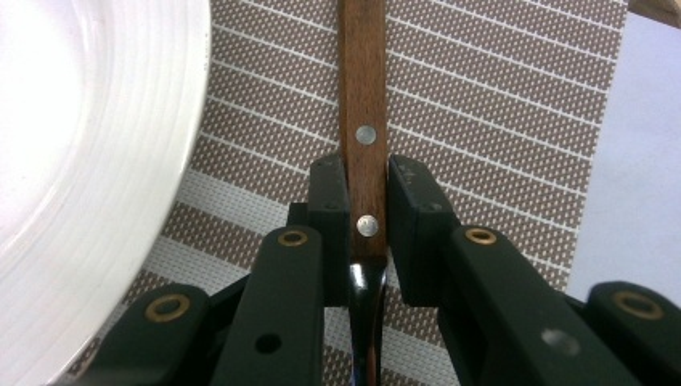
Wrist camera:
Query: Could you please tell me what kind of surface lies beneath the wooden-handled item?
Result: A brown and white striped woven placemat
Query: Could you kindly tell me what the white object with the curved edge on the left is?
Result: It is a white plate.
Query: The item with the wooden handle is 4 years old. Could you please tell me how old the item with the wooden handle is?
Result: The item with the wooden handle is 4 years old.
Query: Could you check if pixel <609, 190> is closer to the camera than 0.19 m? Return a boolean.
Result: true
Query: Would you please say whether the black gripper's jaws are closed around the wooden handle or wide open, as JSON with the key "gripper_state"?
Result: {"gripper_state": "closed around the handle"}
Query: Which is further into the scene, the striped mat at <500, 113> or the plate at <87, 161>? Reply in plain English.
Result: That would be the striped mat.
